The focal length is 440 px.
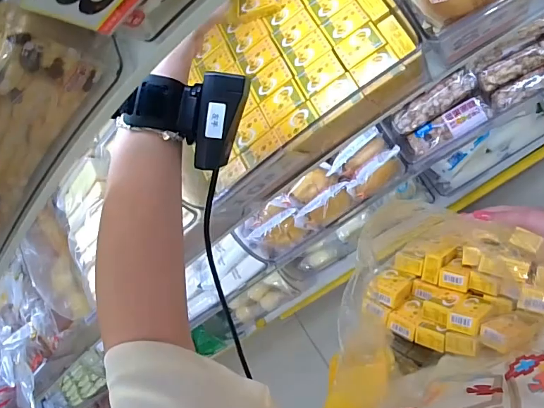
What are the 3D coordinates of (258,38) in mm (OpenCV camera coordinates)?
(-20, -155, 395)

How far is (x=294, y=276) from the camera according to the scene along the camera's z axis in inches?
34.21

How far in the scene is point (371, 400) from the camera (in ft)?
0.93

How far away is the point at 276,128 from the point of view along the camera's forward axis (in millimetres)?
380

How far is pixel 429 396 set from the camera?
263 millimetres

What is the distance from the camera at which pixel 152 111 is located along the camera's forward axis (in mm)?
285

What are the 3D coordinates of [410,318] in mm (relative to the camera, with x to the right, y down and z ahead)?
(112, 96, 338)

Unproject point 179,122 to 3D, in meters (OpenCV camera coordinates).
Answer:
(-0.068, -0.057, 0.303)

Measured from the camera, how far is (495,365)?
27.8cm

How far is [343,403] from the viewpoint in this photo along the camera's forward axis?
0.961ft

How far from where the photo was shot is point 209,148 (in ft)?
1.02

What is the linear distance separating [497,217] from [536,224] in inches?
1.59

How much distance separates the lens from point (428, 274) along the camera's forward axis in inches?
14.07
